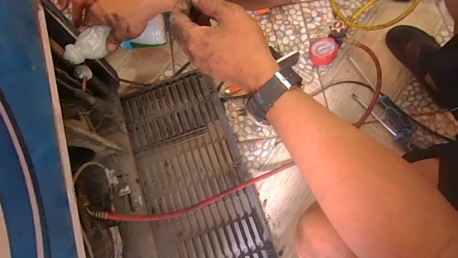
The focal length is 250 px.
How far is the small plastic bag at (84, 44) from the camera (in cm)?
43.3
